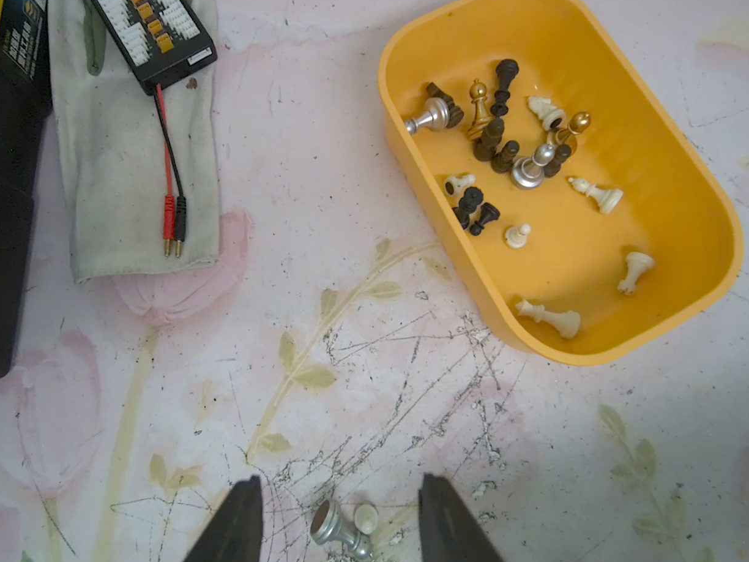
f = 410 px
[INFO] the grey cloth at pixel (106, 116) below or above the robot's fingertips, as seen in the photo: above
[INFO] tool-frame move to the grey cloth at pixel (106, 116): 0.186 m left; 0.043 m up; 0.281 m forward
